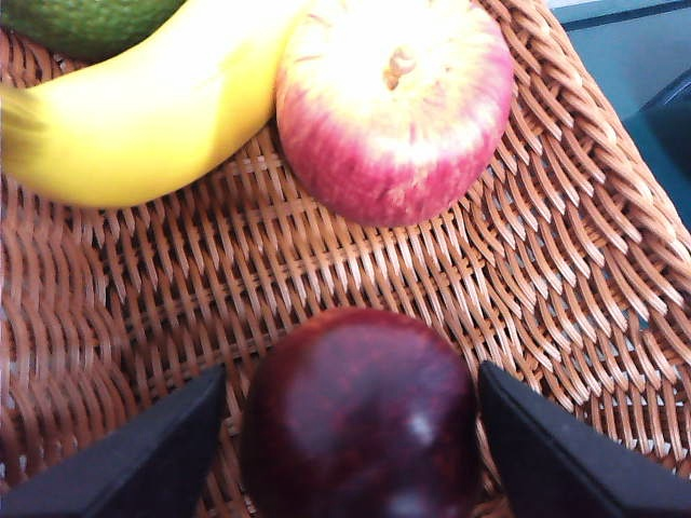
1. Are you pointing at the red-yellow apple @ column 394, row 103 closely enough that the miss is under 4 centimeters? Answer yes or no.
no
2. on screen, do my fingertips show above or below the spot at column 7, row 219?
below
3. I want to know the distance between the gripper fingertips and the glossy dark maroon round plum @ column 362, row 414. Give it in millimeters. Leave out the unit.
23
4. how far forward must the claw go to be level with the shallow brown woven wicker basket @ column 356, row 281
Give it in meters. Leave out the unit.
0.057
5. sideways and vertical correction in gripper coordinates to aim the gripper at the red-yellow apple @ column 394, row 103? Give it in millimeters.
right by 10, up by 64
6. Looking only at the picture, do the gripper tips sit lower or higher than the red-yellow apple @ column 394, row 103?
lower
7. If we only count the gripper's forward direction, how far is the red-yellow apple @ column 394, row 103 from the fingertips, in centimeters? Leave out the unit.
2.8
